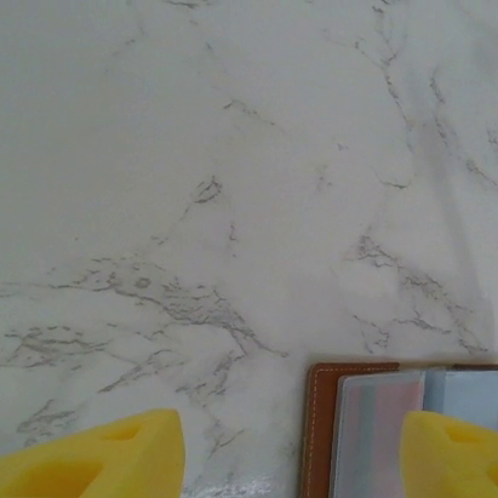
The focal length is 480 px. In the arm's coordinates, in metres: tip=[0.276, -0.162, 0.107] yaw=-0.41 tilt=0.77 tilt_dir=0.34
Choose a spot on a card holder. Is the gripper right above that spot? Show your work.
Card holder: at (324, 484)
Going straight down, the gripper lands at: (140, 360)
Error right in the image ≈ 0.082 m
Error up in the image ≈ -0.063 m
Image right, in the arm's axes = (cos(yaw), sin(yaw)) = (cos(-0.41), sin(-0.41)) = (0.917, -0.399)
Image up, in the arm's axes = (-sin(yaw), cos(yaw)) = (0.399, 0.917)
Move = error right · image right + error up · image up = 0.082 · (0.917, -0.399) + (-0.063) · (0.399, 0.917) = (0.050, -0.090) m
New position = tip + move = (0.276, -0.162) + (0.050, -0.090) = (0.326, -0.252) m
Length of the move = √(0.050² + (-0.090)²) = 0.103 m
Lined up (within 0.02 m)? 0.103 ≥ 0.02, so no
